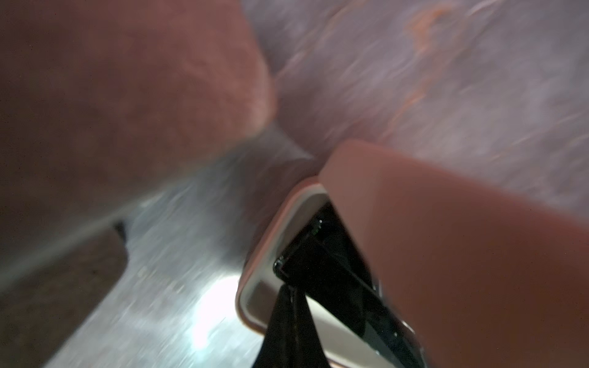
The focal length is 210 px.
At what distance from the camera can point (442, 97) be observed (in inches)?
3.29

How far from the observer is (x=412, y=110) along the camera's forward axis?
0.08 meters

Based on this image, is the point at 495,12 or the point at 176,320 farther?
the point at 176,320

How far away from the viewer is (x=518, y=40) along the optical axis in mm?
81

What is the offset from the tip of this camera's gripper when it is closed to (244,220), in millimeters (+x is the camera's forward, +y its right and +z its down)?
(-4, -21, -34)

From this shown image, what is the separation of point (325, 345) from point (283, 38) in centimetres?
13.5

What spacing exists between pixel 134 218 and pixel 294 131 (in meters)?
0.08

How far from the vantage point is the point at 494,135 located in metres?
0.09

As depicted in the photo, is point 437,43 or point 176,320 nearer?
point 437,43

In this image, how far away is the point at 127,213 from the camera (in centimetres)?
8.6

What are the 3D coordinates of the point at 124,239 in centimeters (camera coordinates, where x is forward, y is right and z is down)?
(8.9, -7.2, 2.4)

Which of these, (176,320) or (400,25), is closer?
(400,25)

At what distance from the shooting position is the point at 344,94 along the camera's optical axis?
8.2 centimetres

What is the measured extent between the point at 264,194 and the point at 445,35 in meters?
0.09

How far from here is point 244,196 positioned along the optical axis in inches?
3.49

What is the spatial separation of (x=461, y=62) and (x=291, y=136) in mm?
72

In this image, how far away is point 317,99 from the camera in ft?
0.27

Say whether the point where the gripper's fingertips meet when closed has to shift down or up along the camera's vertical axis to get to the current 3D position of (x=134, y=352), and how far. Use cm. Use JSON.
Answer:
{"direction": "down", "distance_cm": 3.0}

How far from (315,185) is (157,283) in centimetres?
8.4

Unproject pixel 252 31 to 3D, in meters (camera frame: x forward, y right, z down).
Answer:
(0.074, -0.014, -0.050)

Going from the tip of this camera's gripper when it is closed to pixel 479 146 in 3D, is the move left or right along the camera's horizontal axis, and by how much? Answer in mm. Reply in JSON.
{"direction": "right", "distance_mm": 81}

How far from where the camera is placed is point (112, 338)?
0.329ft

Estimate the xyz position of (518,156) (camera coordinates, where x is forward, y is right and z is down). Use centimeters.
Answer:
(9.1, 10.0, -1.0)

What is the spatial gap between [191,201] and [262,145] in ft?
0.12

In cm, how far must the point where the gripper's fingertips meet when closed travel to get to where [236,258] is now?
3.1
